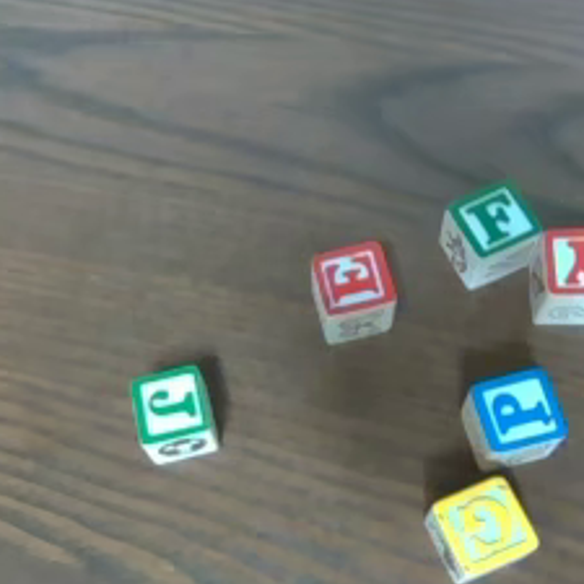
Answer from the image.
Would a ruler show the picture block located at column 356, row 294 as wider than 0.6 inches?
yes
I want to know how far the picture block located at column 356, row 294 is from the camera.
Roughly 14.0 inches from the viewpoint.
